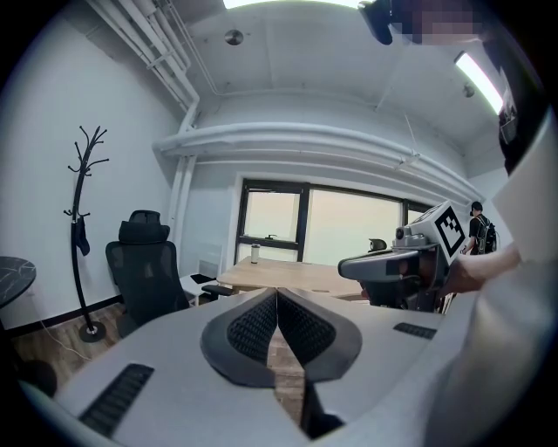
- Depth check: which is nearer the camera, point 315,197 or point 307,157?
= point 307,157
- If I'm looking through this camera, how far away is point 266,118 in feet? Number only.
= 4.8
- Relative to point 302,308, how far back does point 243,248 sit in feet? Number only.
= 5.9
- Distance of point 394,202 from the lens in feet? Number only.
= 5.6
